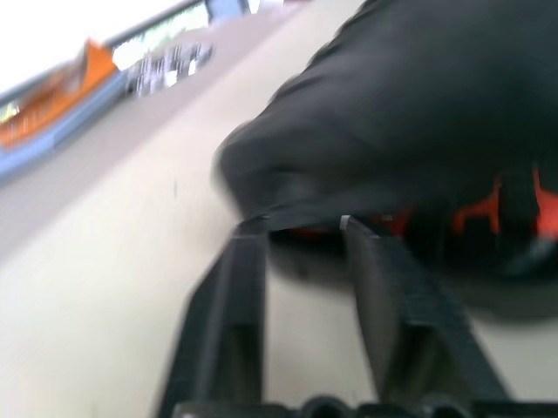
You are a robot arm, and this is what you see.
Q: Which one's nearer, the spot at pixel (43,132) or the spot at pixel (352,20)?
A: spot at pixel (352,20)
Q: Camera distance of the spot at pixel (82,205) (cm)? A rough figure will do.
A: 26
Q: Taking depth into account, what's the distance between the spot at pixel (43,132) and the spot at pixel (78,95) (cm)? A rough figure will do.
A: 7
